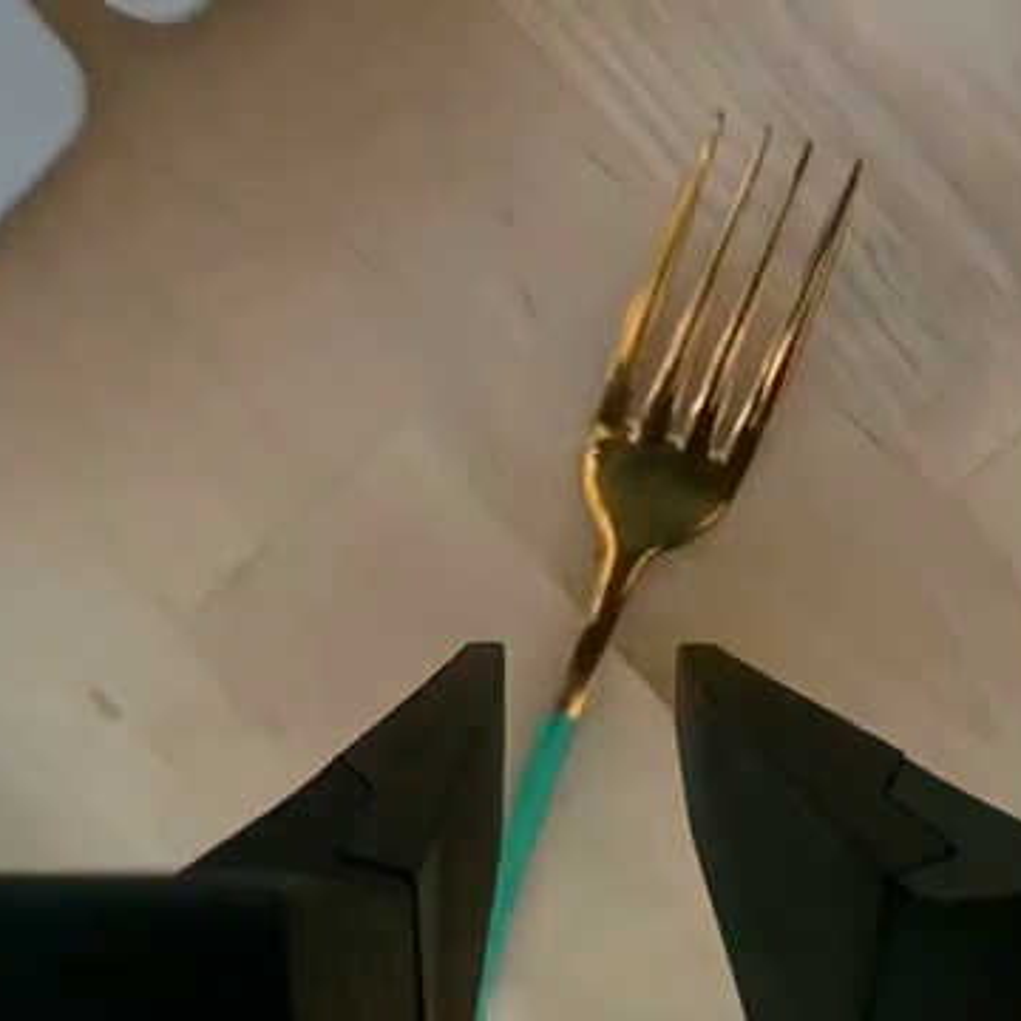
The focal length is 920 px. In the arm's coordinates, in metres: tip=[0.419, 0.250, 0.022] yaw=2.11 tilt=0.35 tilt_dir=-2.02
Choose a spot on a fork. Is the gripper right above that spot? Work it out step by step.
Fork: pixel (662, 494)
Spot straight below the gripper: (617, 657)
Error right in the image ≈ 0.006 m
Error up in the image ≈ 0.021 m
Image right, in the arm's axes = (cos(yaw), sin(yaw)) = (cos(2.11), sin(2.11)) = (-0.513, 0.858)
Image up, in the arm's axes = (-sin(yaw), cos(yaw)) = (-0.858, -0.513)
Move = error right · image right + error up · image up = 0.006 · (-0.513, 0.858) + 0.021 · (-0.858, -0.513) = (-0.021, -0.006) m
Target = tip + move = (0.419, 0.250) + (-0.021, -0.006) = (0.398, 0.244) m
Distance to move = √((-0.021)² + (-0.006)²) = 0.022 m
Lined up (within 0.02 m)? 0.022 ≥ 0.02, so no
